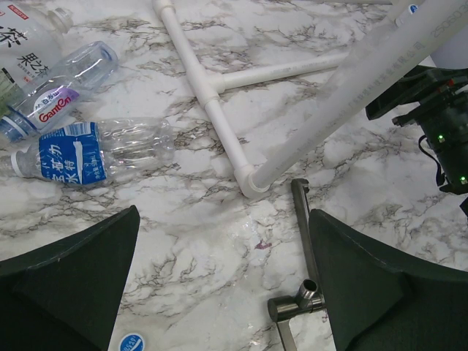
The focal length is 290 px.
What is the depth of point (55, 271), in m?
0.081
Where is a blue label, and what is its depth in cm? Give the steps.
Pixel: (69, 150)
Opposite edges: (65, 126), (75, 183)
Size in pixels = √((75 − 65)² + (183 − 126)²) = 58 px
Real size ≈ 7.4 cm
Distance = focal length × real size ÷ size in pixels = 290 × 7.4 ÷ 58 = 37.0 cm
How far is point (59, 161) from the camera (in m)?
0.343
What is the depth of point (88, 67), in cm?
40.8
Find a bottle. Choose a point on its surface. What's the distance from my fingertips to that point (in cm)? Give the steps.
Where the fingertips would meet: at (223, 215), depth ≈ 14.9 cm
Bottle: at (88, 153), depth ≈ 36.5 cm
Ahead = object depth − fingertip depth = 36.5 − 14.9 = 21.6 cm
Right of the fingertips ≈ -18.2 cm
Down from the fingertips ≈ -5.2 cm
Distance = √(ahead² + right² + down²) = √(21.6² + (-18.2)² + (-5.2)²) = 28.7 cm
